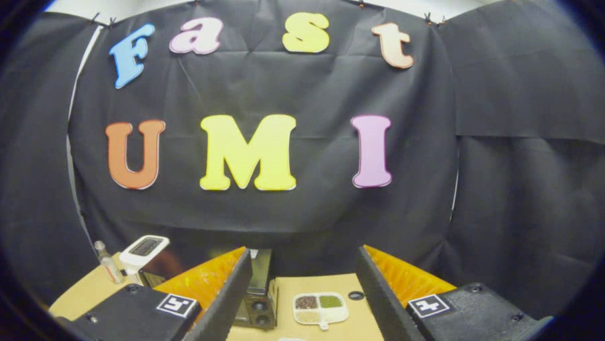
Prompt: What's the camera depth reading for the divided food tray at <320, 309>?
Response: about 51.3 cm

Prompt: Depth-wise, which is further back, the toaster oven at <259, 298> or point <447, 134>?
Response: point <447, 134>

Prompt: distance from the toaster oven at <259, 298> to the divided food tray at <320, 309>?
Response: about 25.3 cm

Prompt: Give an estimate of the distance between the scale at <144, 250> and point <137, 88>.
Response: about 73.6 cm

